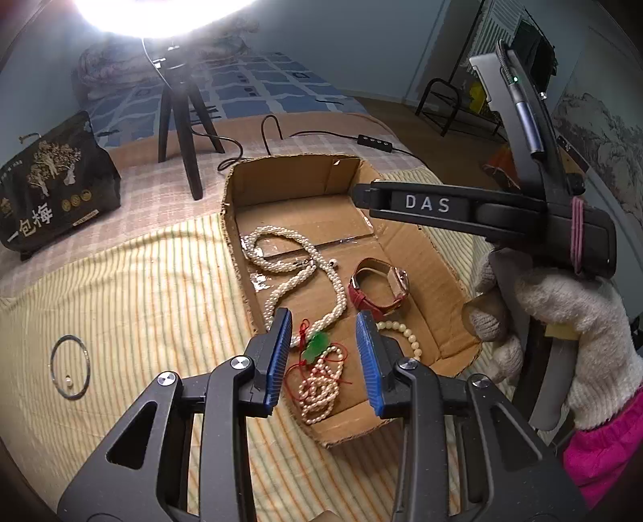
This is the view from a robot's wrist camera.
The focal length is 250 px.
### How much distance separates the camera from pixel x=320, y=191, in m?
around 0.32m

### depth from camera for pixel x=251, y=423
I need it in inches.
around 6in

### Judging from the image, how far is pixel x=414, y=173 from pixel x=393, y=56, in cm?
around 172cm

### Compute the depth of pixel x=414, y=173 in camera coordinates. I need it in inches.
around 16in

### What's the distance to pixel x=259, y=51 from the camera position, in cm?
around 106cm

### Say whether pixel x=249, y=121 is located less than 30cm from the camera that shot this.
no

